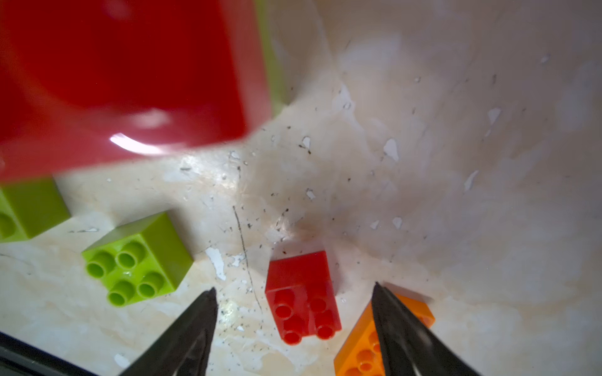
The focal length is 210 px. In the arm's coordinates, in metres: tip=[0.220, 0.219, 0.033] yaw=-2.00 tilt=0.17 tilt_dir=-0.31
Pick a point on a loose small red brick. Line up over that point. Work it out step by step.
Loose small red brick: at (303, 306)
Spot straight below the gripper: (295, 296)
Offset right in the picture ~ 0.004 m
Offset up in the picture ~ -0.006 m
Picture right, in the arm's axes = (cos(yaw), sin(yaw)) = (cos(-2.00), sin(-2.00)) = (-0.416, -0.909)
Picture up, in the arm's axes = (-sin(yaw), cos(yaw)) = (0.909, -0.416)
Move = offset right * picture right + offset up * picture up = 0.004 * (-0.416, -0.909) + (-0.006) * (0.909, -0.416) = (-0.007, -0.001) m
Goal = tip + move = (0.220, 0.219) + (-0.007, -0.001) = (0.213, 0.218) m
Length of the move = sqrt((-0.007)**2 + (-0.001)**2) = 0.007 m
Lined up before moving (within 0.02 m)? 0.007 < 0.02, so yes
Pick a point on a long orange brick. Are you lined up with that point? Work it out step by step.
Long orange brick: at (358, 351)
Spot straight below the gripper: (295, 296)
Offset right in the picture ~ 0.037 m
Offset up in the picture ~ -0.050 m
Picture right, in the arm's axes = (cos(yaw), sin(yaw)) = (cos(-2.00), sin(-2.00)) = (-0.416, -0.909)
Picture up, in the arm's axes = (-sin(yaw), cos(yaw)) = (0.909, -0.416)
Move = offset right * picture right + offset up * picture up = 0.037 * (-0.416, -0.909) + (-0.050) * (0.909, -0.416) = (-0.061, -0.013) m
Goal = tip + move = (0.220, 0.219) + (-0.061, -0.013) = (0.159, 0.206) m
Length of the move = sqrt((-0.061)**2 + (-0.013)**2) = 0.062 m
Lined up (within 0.02 m)? 0.062 >= 0.02, so no
